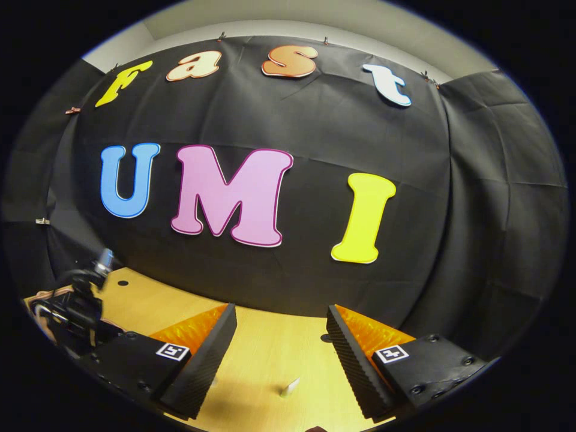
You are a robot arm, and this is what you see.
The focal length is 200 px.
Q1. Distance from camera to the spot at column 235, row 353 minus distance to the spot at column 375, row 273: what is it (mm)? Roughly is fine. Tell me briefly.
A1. Something like -190 millimeters.

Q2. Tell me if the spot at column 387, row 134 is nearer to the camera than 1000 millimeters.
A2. Yes

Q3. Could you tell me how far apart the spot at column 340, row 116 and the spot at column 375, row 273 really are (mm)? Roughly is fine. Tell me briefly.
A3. Around 594 millimeters, point to point.

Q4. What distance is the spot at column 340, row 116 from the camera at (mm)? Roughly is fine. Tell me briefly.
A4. Somewhere near 517 millimeters.

